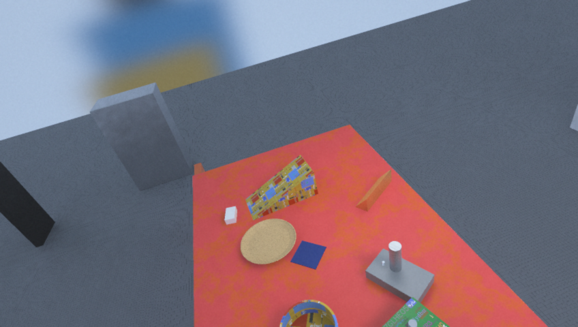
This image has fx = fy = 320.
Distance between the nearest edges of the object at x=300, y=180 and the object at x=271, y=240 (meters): 0.03
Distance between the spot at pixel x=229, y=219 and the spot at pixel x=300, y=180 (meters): 0.22
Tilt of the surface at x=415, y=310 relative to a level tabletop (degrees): 0
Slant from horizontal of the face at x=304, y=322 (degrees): 0
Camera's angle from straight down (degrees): 55
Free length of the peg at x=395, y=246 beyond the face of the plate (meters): 0.07
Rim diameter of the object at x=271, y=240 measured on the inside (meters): 0.14
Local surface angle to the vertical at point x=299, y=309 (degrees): 1
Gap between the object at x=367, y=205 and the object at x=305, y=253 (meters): 0.14
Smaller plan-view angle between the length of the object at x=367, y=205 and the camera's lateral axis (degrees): 50
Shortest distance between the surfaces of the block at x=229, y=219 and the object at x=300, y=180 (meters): 0.03
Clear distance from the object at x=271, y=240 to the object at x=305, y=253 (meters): 0.01
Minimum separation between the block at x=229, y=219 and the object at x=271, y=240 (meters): 0.06
